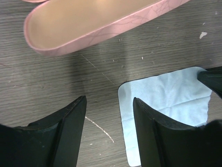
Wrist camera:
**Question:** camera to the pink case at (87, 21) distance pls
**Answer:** Roughly 105 millimeters from the viewpoint.

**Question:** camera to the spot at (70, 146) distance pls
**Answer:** Roughly 93 millimeters from the viewpoint.

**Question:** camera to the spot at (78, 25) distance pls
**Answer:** Roughly 103 millimeters from the viewpoint.

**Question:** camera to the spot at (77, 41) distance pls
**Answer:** Roughly 88 millimeters from the viewpoint.

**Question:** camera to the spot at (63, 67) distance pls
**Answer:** Roughly 141 millimeters from the viewpoint.

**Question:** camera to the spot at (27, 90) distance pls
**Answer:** Roughly 140 millimeters from the viewpoint.

